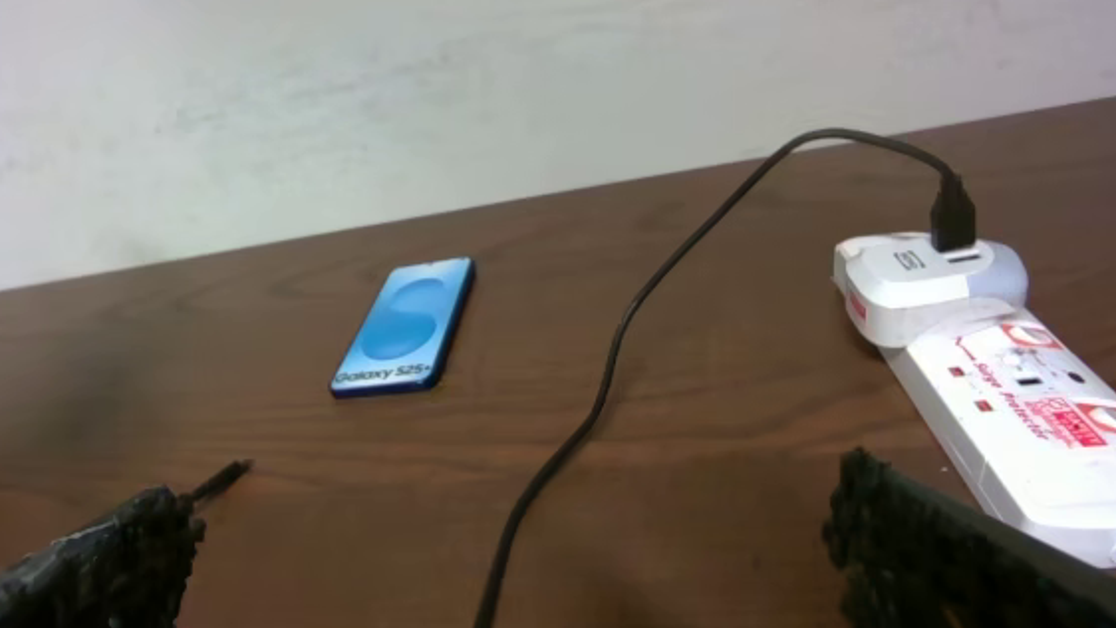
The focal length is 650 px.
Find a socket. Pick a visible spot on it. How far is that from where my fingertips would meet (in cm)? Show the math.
Where the fingertips would meet: pixel (487, 533), depth ≈ 9.5 cm
Socket: pixel (1023, 398), depth ≈ 25.3 cm
Forward = object depth - fingertip depth = 25.3 - 9.5 = 15.8 cm
Right of the fingertips ≈ 21.2 cm
Down from the fingertips ≈ 0.6 cm
Straight-line distance = √(forward² + right² + down²) = √(15.8² + 21.2² + 0.6²) = 26.4 cm
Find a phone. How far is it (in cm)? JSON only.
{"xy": [404, 330], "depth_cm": 44.7}
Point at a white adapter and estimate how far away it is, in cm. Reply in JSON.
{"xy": [902, 275], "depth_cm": 29.4}
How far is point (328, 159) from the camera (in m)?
0.626
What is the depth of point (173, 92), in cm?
61.1
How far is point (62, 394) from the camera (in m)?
0.519
